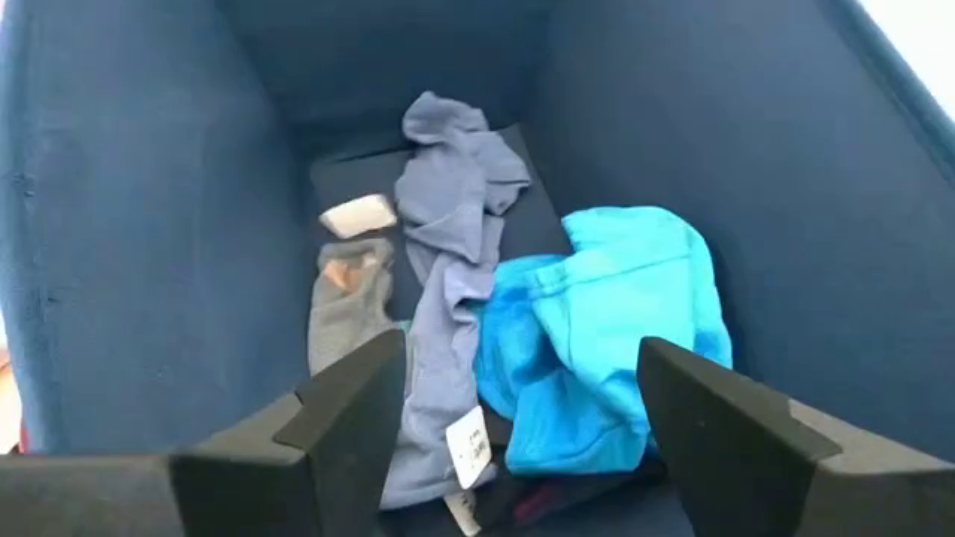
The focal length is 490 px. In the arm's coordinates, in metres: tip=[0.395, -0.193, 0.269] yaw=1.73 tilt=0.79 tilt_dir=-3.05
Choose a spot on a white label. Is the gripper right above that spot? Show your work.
White label: at (469, 445)
Where the gripper would land: (475, 439)
Error right in the image: about -0.004 m
Error up in the image: about -0.003 m
Image right, in the arm's axes = (cos(yaw), sin(yaw)) = (cos(1.73), sin(1.73)) = (-0.159, 0.987)
Image up, in the arm's axes = (-sin(yaw), cos(yaw)) = (-0.987, -0.159)
Move = error right * image right + error up * image up = -0.004 * (-0.159, 0.987) + (-0.003) * (-0.987, -0.159) = (0.004, -0.003) m
Goal = tip + move = (0.395, -0.193) + (0.004, -0.003) = (0.399, -0.196) m
Distance to move = sqrt(0.004^2 + (-0.003)^2) = 0.005 m
Lined up (within 0.02 m)? 0.005 < 0.02, so yes
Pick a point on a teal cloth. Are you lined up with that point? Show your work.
Teal cloth: at (575, 306)
Where the gripper would land: (475, 439)
Error right in the image: about 0.043 m
Error up in the image: about 0.055 m
Image right, in the arm's axes = (cos(yaw), sin(yaw)) = (cos(1.73), sin(1.73)) = (-0.159, 0.987)
Image up, in the arm's axes = (-sin(yaw), cos(yaw)) = (-0.987, -0.159)
Move = error right * image right + error up * image up = 0.043 * (-0.159, 0.987) + 0.055 * (-0.987, -0.159) = (-0.061, 0.034) m
Goal = tip + move = (0.395, -0.193) + (-0.061, 0.034) = (0.334, -0.159) m
Distance to move = sqrt((-0.061)^2 + 0.034^2) = 0.070 m
Lined up (within 0.02 m)? 0.070 >= 0.02, so no
